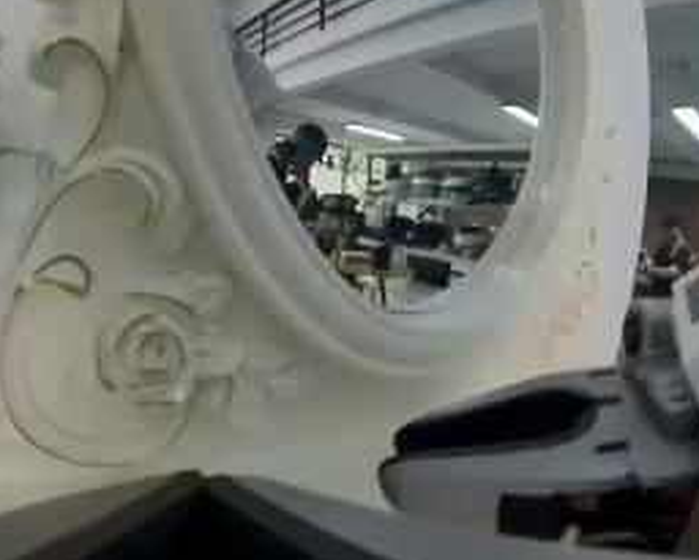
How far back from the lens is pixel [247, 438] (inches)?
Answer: Maybe 10.6 inches.
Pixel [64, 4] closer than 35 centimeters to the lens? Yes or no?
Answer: Yes
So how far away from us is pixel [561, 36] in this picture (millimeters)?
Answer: Close to 466 millimeters.
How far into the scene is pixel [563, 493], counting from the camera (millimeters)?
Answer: That's 147 millimeters.
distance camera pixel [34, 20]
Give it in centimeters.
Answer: 13.5 centimeters from the camera.
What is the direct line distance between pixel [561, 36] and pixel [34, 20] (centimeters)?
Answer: Best guess: 55.2 centimeters.
